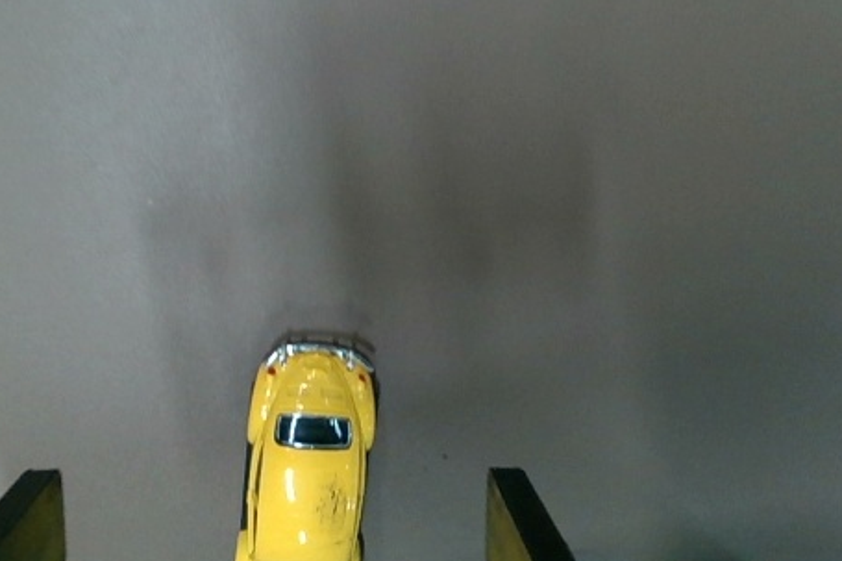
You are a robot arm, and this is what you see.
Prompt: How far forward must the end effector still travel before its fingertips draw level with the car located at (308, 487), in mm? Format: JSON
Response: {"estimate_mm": 59}

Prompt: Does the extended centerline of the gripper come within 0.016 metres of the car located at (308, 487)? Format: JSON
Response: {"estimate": false}

